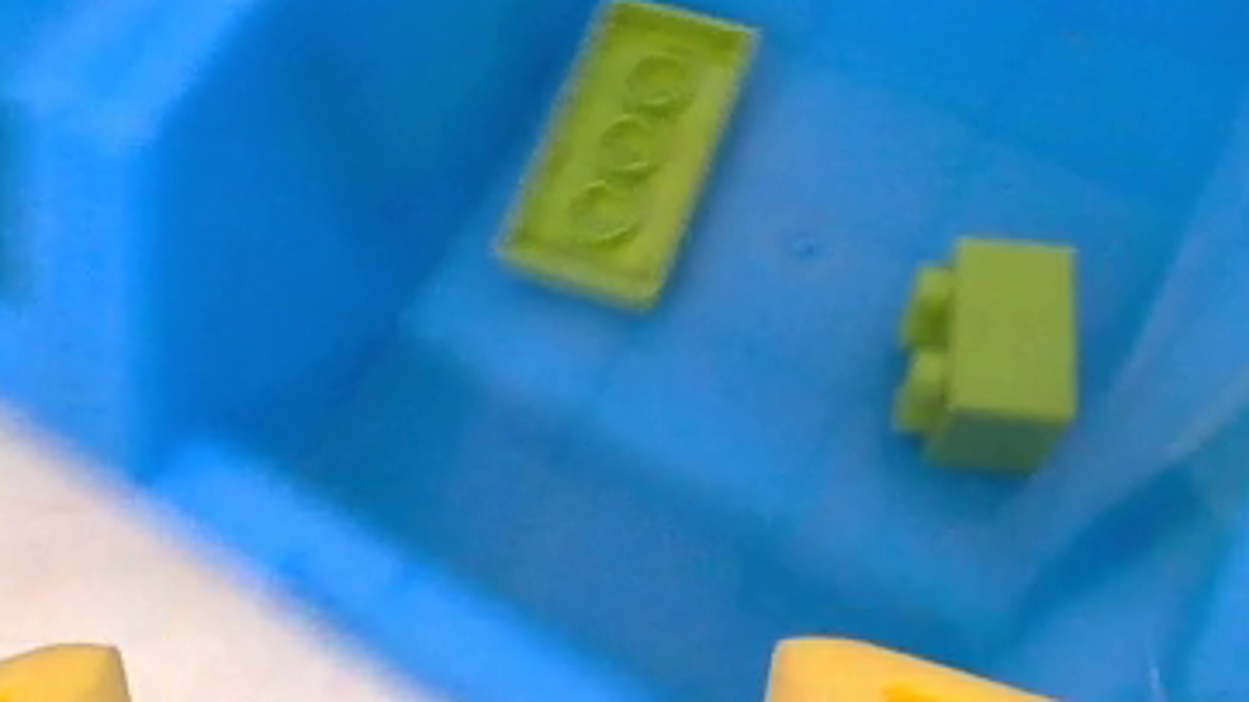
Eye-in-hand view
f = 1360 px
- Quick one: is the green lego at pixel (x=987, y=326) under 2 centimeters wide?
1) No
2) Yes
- 1) No
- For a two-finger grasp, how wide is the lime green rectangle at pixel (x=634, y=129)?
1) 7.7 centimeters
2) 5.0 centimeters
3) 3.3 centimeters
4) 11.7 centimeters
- 3) 3.3 centimeters
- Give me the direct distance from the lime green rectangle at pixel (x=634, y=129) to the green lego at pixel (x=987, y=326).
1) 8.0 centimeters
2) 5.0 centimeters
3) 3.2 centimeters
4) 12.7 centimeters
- 1) 8.0 centimeters
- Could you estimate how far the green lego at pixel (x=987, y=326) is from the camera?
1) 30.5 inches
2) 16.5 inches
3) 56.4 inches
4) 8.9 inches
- 4) 8.9 inches
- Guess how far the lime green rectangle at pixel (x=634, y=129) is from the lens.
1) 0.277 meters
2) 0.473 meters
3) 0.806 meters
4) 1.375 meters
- 1) 0.277 meters
